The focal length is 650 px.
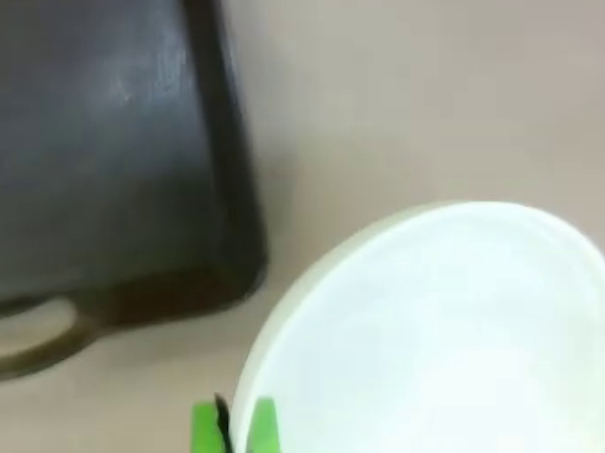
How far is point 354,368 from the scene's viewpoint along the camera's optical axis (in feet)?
0.482

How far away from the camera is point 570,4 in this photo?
1.194 ft

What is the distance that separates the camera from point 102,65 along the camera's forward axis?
0.284 m

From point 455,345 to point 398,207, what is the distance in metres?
0.200

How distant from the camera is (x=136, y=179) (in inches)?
11.91

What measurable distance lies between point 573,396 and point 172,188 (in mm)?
212

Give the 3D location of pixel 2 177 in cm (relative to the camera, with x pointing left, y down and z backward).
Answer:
(14.1, -2.3, -28.3)

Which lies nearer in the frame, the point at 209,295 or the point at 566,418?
the point at 566,418

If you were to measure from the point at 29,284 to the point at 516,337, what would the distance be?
236mm

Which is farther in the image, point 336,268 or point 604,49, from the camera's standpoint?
point 604,49

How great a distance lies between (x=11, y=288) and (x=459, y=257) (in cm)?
23.6

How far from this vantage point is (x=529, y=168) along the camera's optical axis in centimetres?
37.9

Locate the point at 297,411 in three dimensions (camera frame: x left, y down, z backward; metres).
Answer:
(0.000, 0.042, -0.145)

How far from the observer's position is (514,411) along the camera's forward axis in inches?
6.37

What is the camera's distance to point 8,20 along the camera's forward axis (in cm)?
26.5

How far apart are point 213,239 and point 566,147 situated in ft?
0.747

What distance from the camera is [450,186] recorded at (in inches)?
14.28

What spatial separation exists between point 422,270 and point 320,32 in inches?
8.22

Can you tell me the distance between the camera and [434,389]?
157mm

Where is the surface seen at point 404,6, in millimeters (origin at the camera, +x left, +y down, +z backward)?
(-57, -117, -333)

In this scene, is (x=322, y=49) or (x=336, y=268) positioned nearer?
(x=336, y=268)
